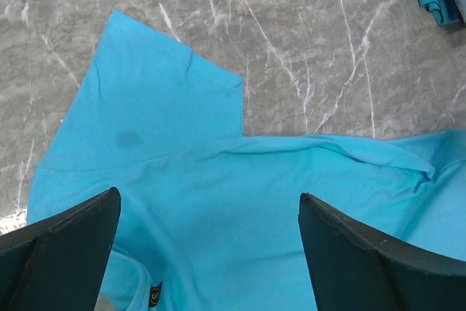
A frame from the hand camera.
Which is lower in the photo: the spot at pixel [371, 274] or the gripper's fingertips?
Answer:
the spot at pixel [371, 274]
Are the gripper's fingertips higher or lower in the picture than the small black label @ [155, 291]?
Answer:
higher
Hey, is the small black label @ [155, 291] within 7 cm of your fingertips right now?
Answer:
no
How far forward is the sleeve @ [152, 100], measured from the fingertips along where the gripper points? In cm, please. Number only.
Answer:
18.3
